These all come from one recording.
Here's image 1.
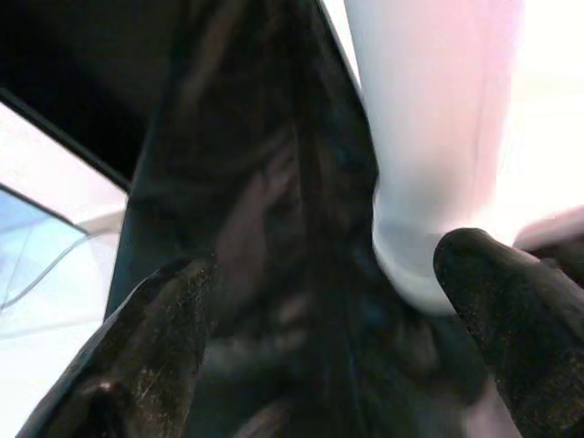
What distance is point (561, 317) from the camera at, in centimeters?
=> 6.1
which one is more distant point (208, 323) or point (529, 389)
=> point (208, 323)
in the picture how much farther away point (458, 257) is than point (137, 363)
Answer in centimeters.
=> 3.2
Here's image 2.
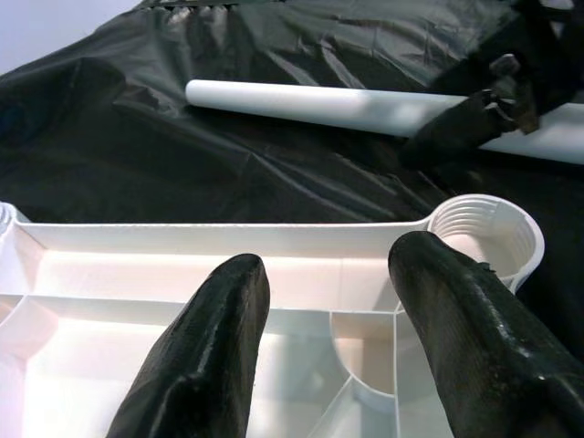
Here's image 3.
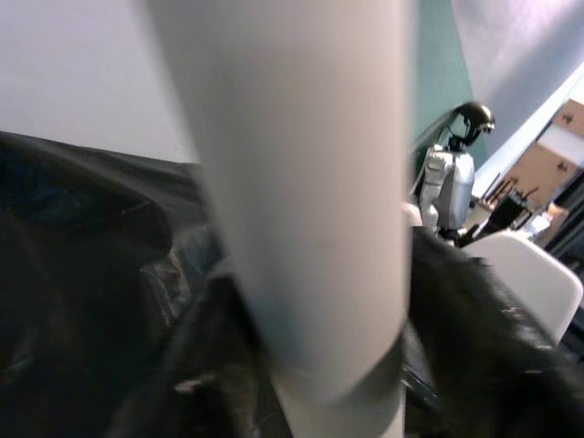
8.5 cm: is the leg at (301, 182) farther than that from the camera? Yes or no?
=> No
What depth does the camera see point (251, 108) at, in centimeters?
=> 5.5
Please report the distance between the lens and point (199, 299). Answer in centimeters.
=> 6.9
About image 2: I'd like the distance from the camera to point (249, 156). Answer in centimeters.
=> 32.4
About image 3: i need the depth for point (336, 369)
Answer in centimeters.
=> 7.1
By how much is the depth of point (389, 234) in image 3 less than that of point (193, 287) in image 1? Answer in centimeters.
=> 2.3
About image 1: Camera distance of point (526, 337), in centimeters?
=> 6.7
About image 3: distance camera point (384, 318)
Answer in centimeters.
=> 6.8
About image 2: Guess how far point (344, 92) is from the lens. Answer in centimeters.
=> 31.8
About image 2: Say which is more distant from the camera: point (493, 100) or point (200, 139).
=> point (200, 139)
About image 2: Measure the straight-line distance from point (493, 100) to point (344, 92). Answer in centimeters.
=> 13.2
